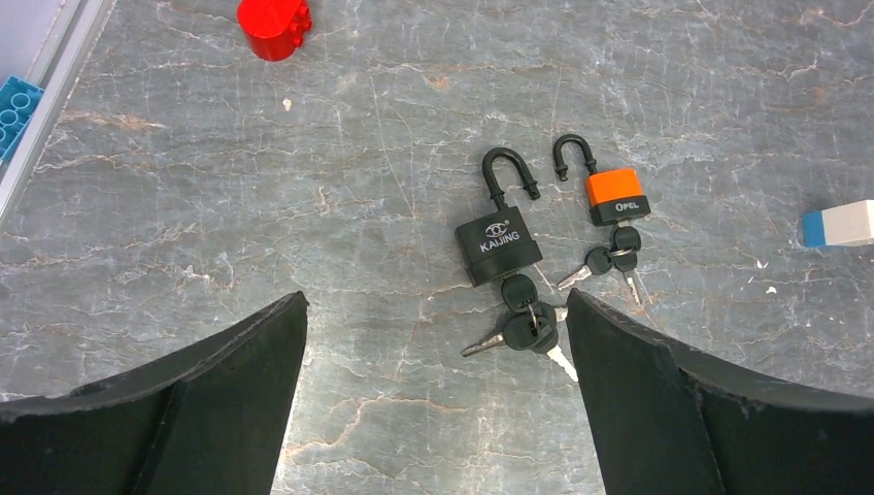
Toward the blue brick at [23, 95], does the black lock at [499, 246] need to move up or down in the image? up
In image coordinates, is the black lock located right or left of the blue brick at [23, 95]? right
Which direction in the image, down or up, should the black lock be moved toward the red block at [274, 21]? up
